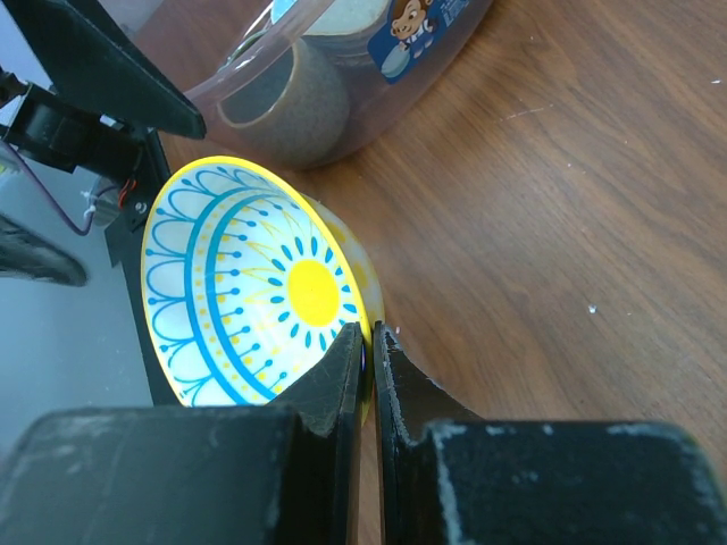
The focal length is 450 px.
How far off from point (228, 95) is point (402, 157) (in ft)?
0.52

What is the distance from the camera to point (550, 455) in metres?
0.03

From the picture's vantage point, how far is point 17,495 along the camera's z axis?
1.19 inches

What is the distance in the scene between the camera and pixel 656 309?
27.2 centimetres

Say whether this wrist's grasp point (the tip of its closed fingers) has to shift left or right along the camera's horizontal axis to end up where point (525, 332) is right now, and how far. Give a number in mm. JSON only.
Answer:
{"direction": "right", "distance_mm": 106}

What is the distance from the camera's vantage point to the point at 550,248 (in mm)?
311

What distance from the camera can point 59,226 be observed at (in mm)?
655

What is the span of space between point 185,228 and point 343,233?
81mm

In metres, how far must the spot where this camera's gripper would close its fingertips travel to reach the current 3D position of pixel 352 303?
0.04

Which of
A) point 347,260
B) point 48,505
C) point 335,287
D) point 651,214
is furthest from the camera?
point 651,214

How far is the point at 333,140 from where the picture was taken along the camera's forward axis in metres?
0.39

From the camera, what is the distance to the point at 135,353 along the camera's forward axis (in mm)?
501

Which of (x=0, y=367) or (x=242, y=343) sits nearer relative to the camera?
(x=242, y=343)

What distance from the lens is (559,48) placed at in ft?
1.12

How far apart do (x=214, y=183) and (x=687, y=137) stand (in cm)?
29.2

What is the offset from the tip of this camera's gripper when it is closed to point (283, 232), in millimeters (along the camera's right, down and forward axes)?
(-37, -38, 45)

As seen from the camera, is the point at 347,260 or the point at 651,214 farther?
the point at 651,214

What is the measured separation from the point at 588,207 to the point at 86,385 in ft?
1.87

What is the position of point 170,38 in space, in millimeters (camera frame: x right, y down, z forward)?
(-289, -346, 633)

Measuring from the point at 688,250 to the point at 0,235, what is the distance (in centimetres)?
33.7

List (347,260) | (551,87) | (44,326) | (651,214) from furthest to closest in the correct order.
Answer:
(44,326), (551,87), (651,214), (347,260)

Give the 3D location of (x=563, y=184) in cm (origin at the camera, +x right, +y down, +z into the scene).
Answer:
(13.6, -6.8, 31.7)

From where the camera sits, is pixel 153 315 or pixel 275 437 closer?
pixel 275 437

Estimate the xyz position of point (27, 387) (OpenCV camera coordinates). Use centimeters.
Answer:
(-46.5, 14.6, 59.6)

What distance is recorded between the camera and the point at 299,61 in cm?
29.6

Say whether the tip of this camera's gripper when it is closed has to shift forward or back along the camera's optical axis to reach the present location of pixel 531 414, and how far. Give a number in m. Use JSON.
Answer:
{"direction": "back", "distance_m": 0.116}

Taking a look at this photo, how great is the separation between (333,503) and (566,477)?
0.04 metres
